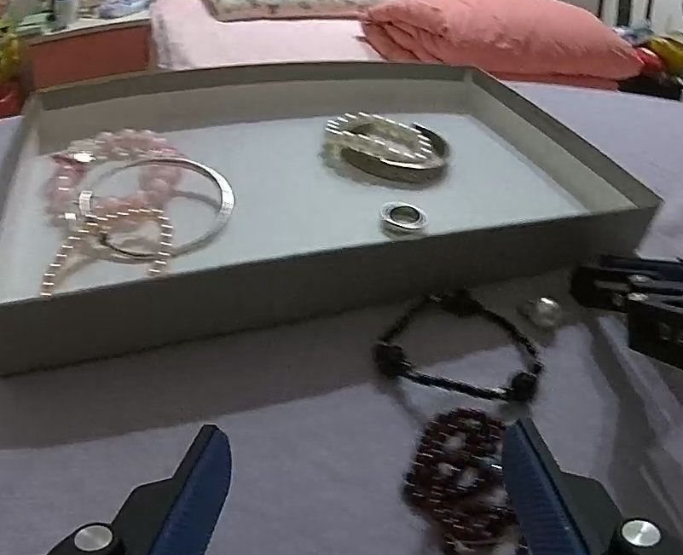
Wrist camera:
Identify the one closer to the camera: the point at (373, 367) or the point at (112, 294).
The point at (112, 294)

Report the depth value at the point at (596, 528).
Around 0.072 m

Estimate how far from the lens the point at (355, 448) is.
Around 0.160 m

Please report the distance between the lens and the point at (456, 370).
Around 0.189 m

